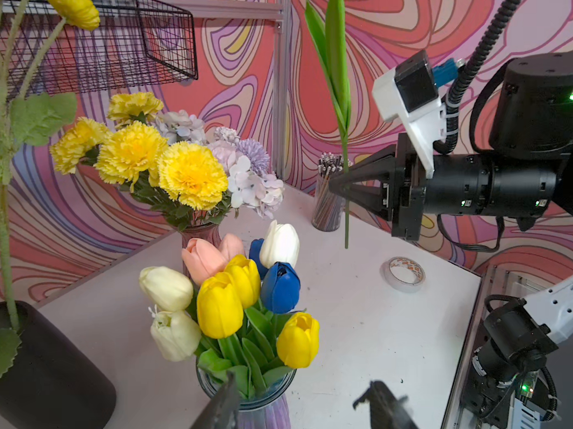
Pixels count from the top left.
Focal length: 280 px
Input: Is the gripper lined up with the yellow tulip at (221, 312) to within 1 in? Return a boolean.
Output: False
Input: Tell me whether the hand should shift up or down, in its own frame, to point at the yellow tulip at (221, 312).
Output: down
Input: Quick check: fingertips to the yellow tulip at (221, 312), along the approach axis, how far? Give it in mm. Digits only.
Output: 92
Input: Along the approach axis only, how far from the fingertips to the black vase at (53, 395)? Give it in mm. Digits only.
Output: 150
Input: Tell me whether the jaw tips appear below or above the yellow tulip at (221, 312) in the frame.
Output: Below
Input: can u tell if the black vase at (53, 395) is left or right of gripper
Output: left
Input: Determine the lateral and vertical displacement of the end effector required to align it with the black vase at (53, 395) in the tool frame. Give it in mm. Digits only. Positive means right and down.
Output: -290, 207
